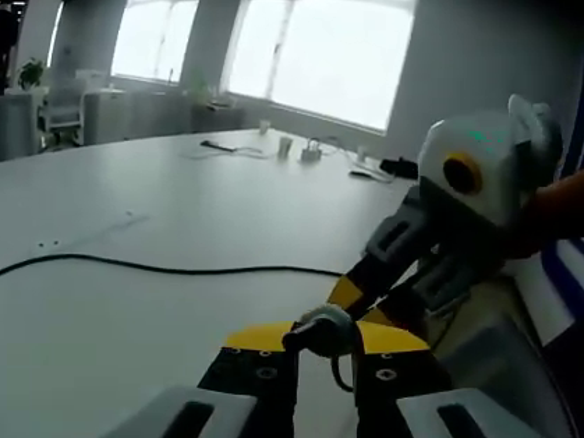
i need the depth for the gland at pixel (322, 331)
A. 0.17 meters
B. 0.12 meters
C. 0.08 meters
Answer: B. 0.12 meters
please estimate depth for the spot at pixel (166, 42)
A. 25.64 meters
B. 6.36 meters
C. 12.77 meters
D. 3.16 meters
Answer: D. 3.16 meters
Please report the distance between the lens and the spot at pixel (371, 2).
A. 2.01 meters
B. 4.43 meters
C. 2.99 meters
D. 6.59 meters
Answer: A. 2.01 meters
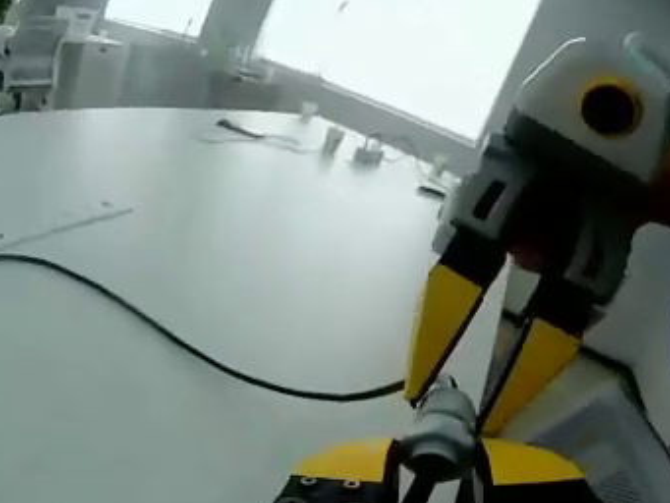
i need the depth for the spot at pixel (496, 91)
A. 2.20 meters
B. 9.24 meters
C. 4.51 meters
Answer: A. 2.20 meters
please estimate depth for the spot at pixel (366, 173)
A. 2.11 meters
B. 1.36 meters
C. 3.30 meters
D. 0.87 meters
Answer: B. 1.36 meters
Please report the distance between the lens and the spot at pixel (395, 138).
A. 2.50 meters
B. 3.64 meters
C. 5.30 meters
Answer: A. 2.50 meters
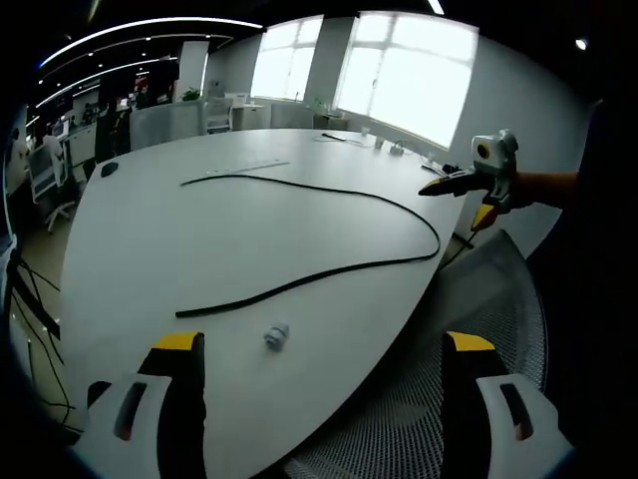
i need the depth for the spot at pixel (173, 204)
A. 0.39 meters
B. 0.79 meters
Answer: A. 0.39 meters
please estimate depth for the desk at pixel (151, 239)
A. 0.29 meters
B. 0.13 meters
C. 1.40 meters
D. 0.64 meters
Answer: A. 0.29 meters
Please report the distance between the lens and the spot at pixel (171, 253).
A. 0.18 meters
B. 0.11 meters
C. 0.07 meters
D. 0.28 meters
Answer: D. 0.28 meters
